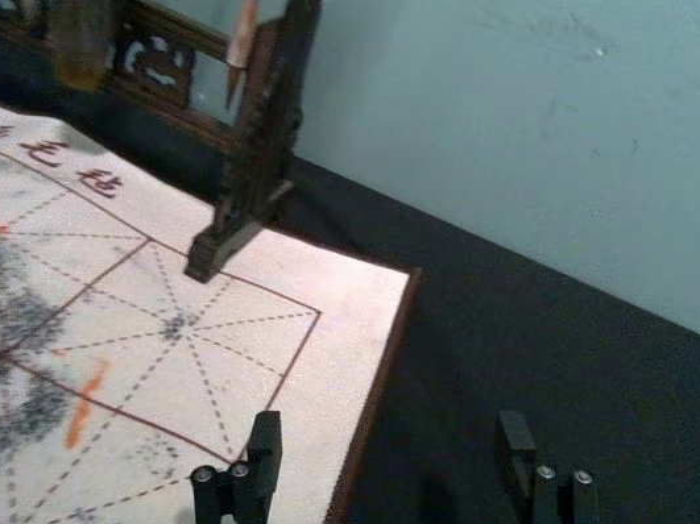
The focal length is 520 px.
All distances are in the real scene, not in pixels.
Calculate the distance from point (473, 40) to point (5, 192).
About 29.2 centimeters.
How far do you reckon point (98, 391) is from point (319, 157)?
I'd say 25.5 centimeters.
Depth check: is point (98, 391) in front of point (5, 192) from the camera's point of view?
Yep
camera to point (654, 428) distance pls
Point (654, 428) sits about 29.0 centimeters away.
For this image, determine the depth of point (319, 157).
Roughly 41.0 centimeters from the viewpoint.
